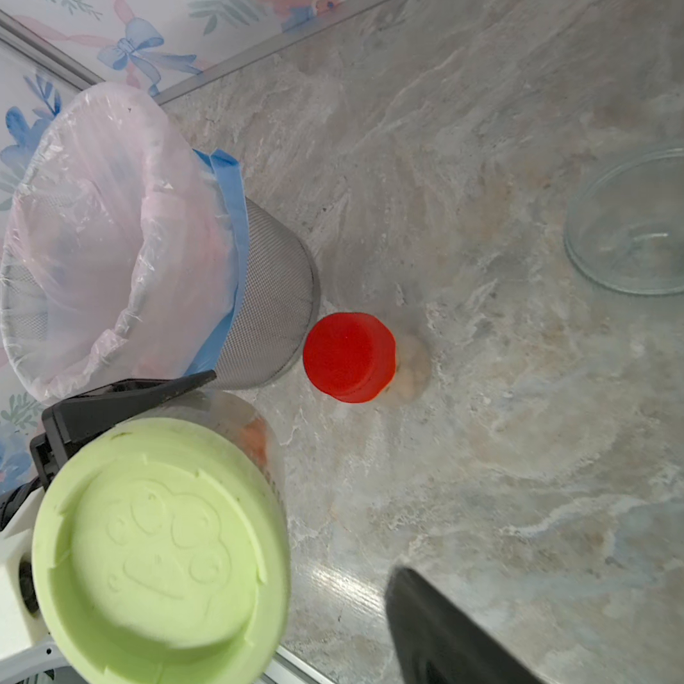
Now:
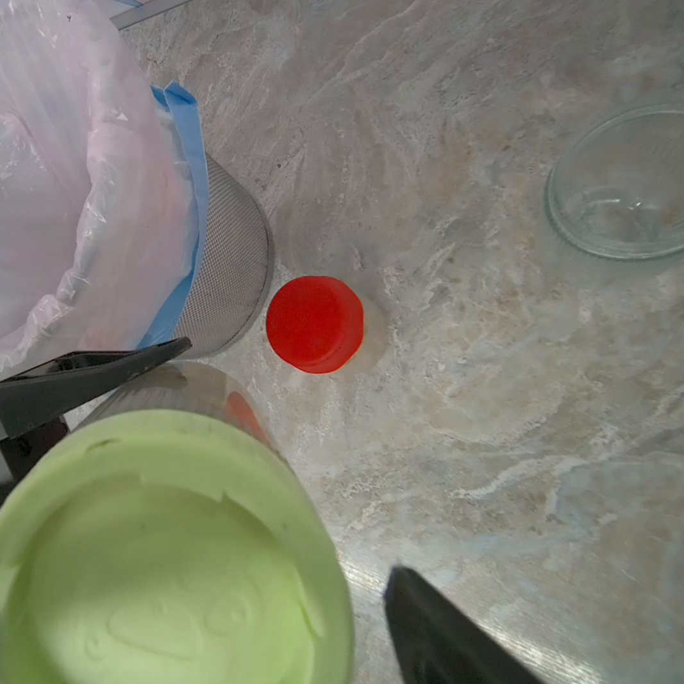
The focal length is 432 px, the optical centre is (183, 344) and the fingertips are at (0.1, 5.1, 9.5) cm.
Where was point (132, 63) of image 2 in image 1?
[181, 139]
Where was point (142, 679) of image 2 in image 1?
[145, 609]
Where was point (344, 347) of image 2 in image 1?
[375, 379]
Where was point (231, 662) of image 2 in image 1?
[207, 604]
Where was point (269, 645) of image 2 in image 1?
[234, 593]
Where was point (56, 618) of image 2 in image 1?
[89, 558]
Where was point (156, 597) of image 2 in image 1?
[156, 549]
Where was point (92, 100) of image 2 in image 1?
[146, 173]
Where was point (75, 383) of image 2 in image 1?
[121, 402]
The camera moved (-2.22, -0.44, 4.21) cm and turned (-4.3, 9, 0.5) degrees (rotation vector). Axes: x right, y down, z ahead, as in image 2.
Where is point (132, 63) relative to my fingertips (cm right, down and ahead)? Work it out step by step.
In image 1: (181, 139)
Lens distortion: small
Without the rotation = (181, 139) rotated by (4.3, -9, -0.5) degrees = (109, 95)
Disparity in y = 95 − 63 = 32 px
Pixels from centre = 95 − 344 = -249 px
Depth = (focal length × move down − pixels from centre × move ahead) ÷ disparity = (432 × (-0.44) − (-249) × 4.21) ÷ 32 = (-190.08 − (-1048.29)) ÷ 32 = 858.21 ÷ 32 = 26.8 cm
Right of the camera ≈ -3.2 cm
Down from the camera ≈ -16.2 cm
Offset = (right, down, depth) − fingertips = (-3.2, -16.2, 26.8) − (0.1, 5.1, 9.5) = (-3.3, -21.3, 17.3) cm
If I closed now, would that point be between the fingertips? no
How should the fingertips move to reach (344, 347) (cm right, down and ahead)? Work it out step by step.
In image 1: (375, 379)
Lens distortion: small
Without the rotation = (375, 379) rotated by (4.3, -9, -0.5) degrees = (298, 344)
Disparity in x = 298 − 344 = -46 px
Pixels from centre = 298 − 183 = 115 px
Depth = (focal length × move right − pixels from centre × move ahead) ÷ disparity = (432 × (-2.22) − 115 × 4.21) ÷ (-46) = (-959.04 − 484.15) ÷ (-46) = -1443.19 ÷ (-46) = 31.4 cm
Right of the camera = (x − centre x) × depth ÷ focal length = (344 − 183) × 31.4 ÷ 432 = 11.7 cm
Down from the camera = (y − centre y) × depth ÷ focal length = (347 − 344) × 31.4 ÷ 432 = 0.2 cm
Offset = (right, down, depth) − fingertips = (11.7, 0.2, 31.4) − (0.1, 5.1, 9.5) = (11.6, -4.9, 21.9) cm
If I closed now, would that point be between the fingertips? no
